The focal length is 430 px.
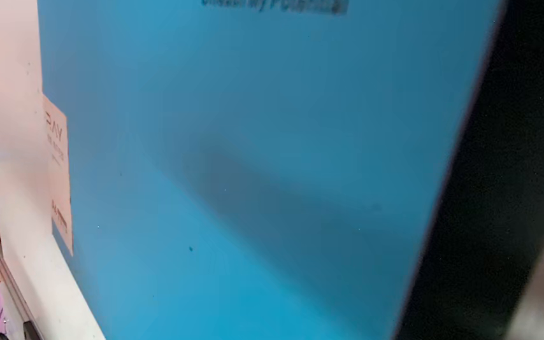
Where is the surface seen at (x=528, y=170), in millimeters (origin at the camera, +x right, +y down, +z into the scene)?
(45, 0, 98)

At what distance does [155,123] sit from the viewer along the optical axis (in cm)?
14.1

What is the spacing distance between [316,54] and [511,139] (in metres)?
0.039

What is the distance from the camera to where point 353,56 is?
0.088m

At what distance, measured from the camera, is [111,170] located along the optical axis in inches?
6.85

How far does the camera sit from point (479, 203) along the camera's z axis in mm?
104

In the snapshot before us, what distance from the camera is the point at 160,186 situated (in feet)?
0.478

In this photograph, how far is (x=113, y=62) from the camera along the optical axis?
0.518 feet

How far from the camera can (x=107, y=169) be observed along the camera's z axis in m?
0.177

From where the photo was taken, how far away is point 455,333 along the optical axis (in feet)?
0.371

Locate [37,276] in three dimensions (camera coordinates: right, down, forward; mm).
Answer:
(-259, 112, 424)

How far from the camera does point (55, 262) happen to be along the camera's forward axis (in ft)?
1.172

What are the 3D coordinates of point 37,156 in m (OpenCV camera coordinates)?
(-0.208, -0.012, 0.345)
